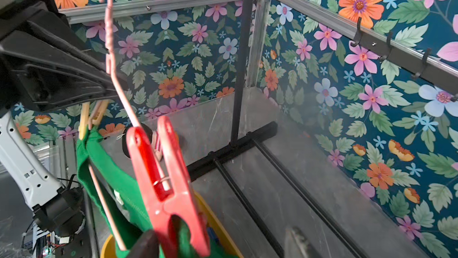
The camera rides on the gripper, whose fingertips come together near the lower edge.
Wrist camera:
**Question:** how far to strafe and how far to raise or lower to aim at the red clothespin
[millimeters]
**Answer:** 19 mm to the left, then 17 mm up

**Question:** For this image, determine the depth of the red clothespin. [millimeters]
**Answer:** 91 mm

